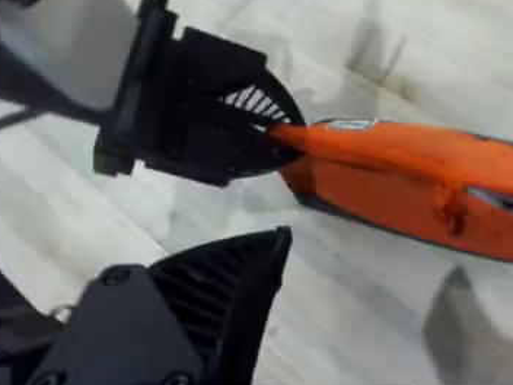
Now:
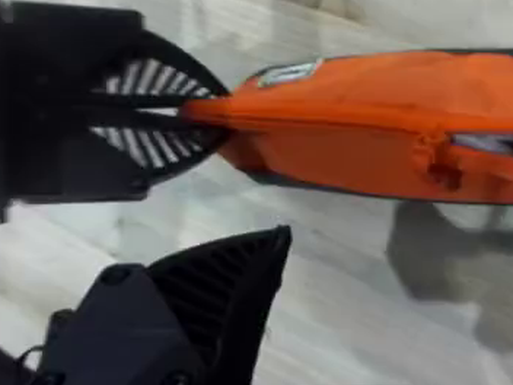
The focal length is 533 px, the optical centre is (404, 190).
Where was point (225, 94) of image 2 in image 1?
[303, 126]
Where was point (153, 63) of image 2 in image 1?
[259, 92]
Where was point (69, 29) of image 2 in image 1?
[217, 57]
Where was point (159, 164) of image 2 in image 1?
[244, 165]
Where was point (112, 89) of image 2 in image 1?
[229, 102]
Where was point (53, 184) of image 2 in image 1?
[176, 157]
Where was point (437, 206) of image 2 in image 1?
[439, 253]
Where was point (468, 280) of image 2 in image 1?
[451, 318]
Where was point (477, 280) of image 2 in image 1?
[458, 319]
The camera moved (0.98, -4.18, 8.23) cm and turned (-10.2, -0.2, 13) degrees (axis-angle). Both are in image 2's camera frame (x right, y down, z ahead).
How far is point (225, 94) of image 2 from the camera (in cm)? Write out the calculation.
Same point in image 1: (303, 126)
Lens distortion: small
Corrected for the turn = (303, 126) rotated by (10.2, 0.2, -13) degrees = (278, 53)
Parallax in x = 278 - 225 = 53 px
Pixels from centre = 278 - 404 = -126 px
Depth = (focal length × move right - pixels from centre × move ahead) / parallax = (533 × 0.98 - (-126) × 8.23) / 53 = (522.34 - (-1036.98)) / 53 = 1559.32 / 53 = 29.4 cm
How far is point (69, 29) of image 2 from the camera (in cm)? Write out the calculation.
Same point in image 1: (217, 57)
Lens distortion: small
Corrected for the turn = (217, 57) rotated by (10.2, 0.2, -13) degrees = (171, 1)
Parallax in x = 171 - 69 = 102 px
Pixels from centre = 171 - 404 = -233 px
Depth = (focal length × move right - pixels from centre × move ahead) / parallax = (533 × 0.98 - (-233) × 8.23) / 102 = (522.34 - (-1917.59)) / 102 = 2439.93 / 102 = 23.9 cm
